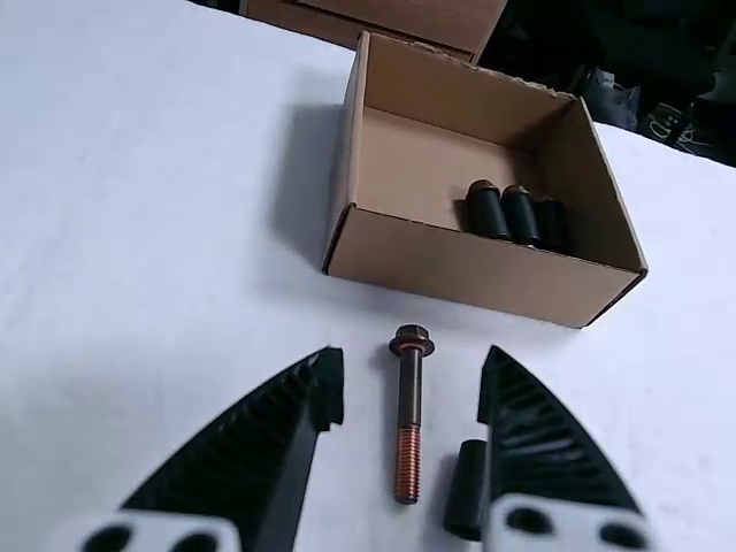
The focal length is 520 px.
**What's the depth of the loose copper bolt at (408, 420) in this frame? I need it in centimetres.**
Looks like 22.0 centimetres.

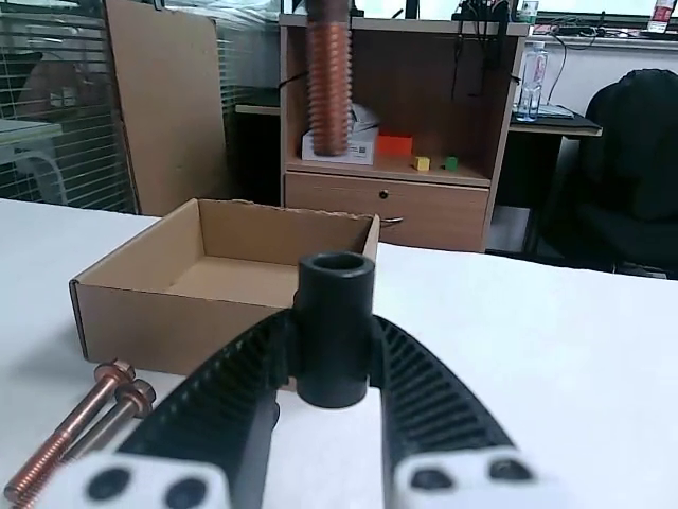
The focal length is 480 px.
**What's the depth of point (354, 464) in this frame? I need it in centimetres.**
Looks like 22.3 centimetres.

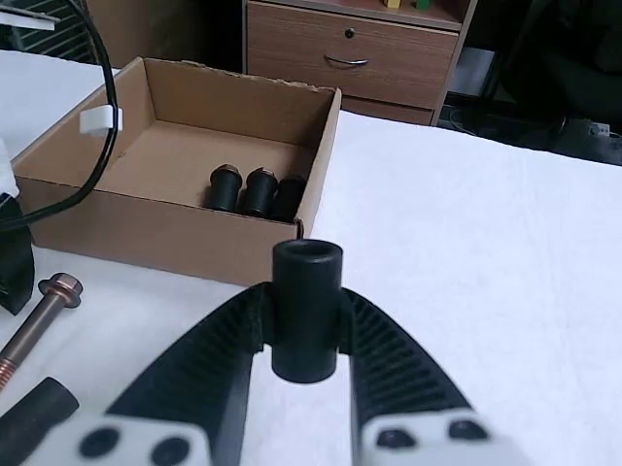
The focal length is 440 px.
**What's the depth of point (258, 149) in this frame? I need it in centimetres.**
Looks like 35.2 centimetres.

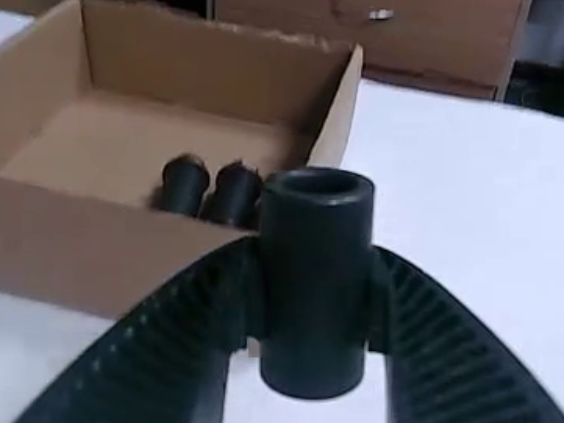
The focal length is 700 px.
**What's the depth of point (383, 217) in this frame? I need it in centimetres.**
Looks like 33.6 centimetres.

